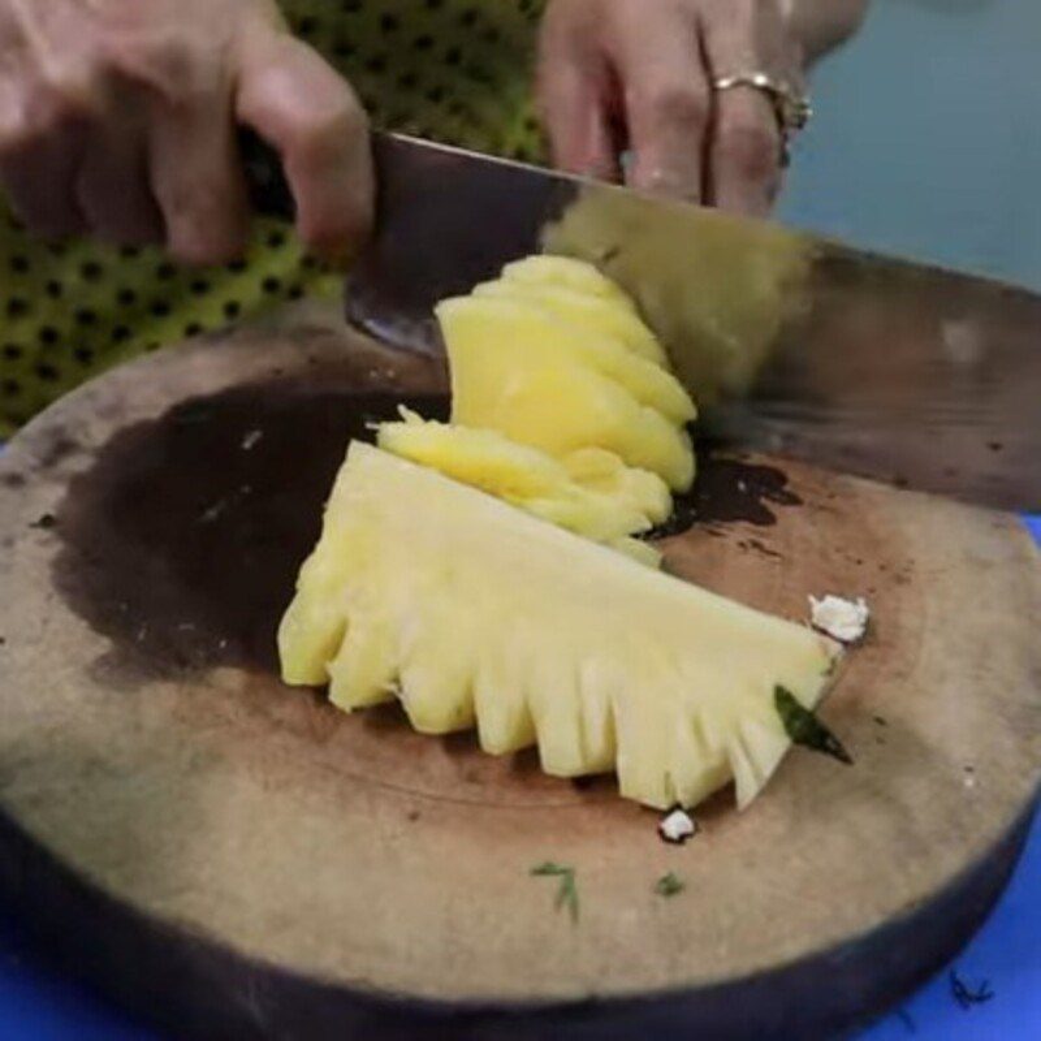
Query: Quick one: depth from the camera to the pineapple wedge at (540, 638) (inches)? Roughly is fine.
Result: 28 inches from the camera.
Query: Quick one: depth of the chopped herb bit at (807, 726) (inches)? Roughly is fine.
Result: 27 inches from the camera.
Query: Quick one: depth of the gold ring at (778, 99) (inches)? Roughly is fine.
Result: 34 inches from the camera.
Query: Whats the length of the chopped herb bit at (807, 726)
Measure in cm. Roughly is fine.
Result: 2 centimetres.
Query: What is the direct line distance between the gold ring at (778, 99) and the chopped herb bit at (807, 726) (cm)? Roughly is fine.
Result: It comes to 23 centimetres.
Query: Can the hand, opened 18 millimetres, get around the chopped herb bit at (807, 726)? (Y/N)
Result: Y.
